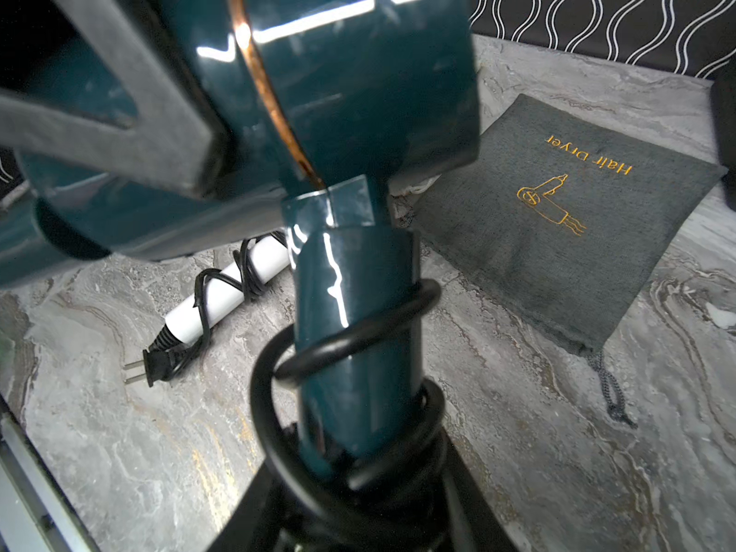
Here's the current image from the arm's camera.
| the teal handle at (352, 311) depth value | 6.7 cm. |
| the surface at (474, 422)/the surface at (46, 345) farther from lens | The surface at (46, 345). |
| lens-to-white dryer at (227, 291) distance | 28.1 cm. |
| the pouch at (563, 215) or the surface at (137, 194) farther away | The pouch at (563, 215). |
